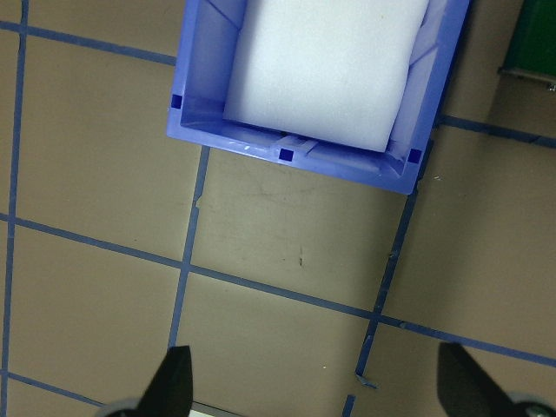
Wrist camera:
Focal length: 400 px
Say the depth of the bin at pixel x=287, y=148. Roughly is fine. 0.31m.
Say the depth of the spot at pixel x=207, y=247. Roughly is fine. 0.49m.
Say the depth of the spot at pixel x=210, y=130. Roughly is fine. 0.33m.
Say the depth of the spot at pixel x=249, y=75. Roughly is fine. 0.40m.
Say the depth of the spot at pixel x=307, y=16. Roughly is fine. 0.39m.
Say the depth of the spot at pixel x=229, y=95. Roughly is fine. 0.41m.
